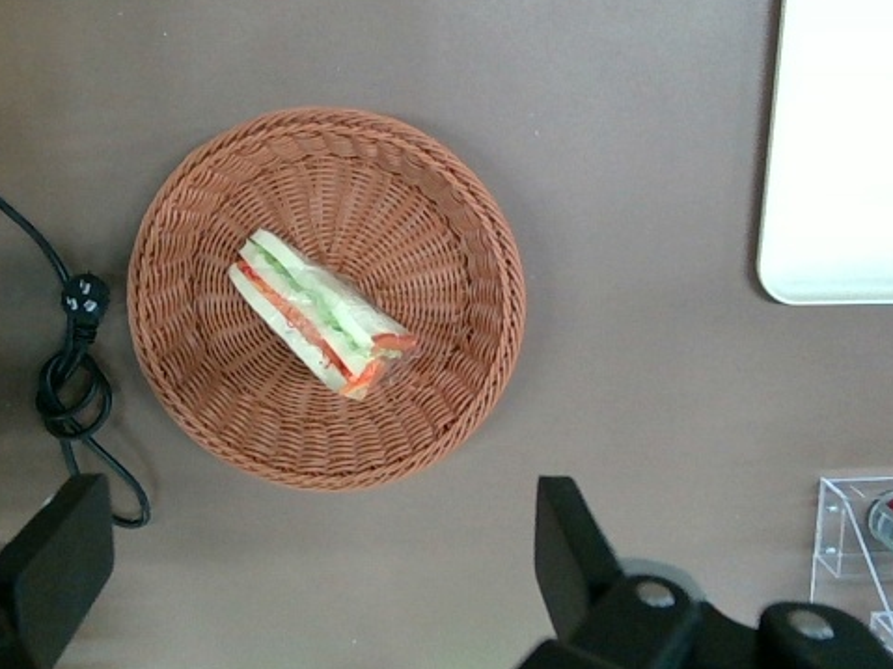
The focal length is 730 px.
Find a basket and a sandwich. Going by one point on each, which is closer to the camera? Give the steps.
Basket: pixel (183, 336), depth: about 56.8 cm
Sandwich: pixel (321, 314), depth: about 48.9 cm
Compare the depths: 48.9 < 56.8
Closer: sandwich
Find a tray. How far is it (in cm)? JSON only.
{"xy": [871, 131], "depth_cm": 55.2}
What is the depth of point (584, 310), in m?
0.588
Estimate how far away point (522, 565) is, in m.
0.638
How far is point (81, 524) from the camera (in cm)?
13.2
